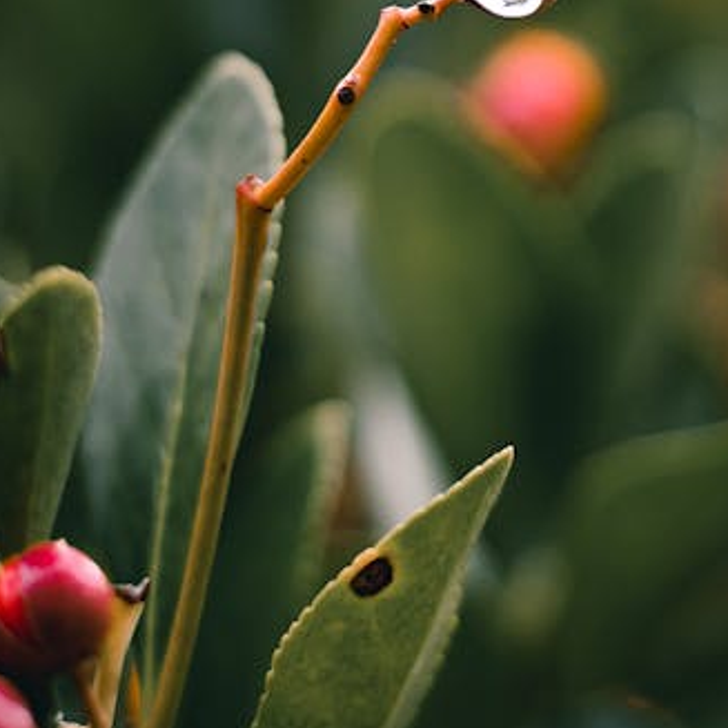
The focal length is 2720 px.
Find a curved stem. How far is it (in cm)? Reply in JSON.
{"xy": [234, 372], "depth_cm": 12.0}
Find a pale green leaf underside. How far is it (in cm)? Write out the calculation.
Position in the image: (170, 330)
Edges: (148, 686), (219, 58)
Size in the image = sqrt((219 - 148)^2 + (686 - 58)^2) = 632 px
Real size ≈ 3.3 cm
Distance = focal length * real size / size in the image = 2720 * 3.3 / 632 = 14.2 cm
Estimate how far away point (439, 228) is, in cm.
18.6
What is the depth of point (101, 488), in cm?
14.4
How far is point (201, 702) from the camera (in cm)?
14.6
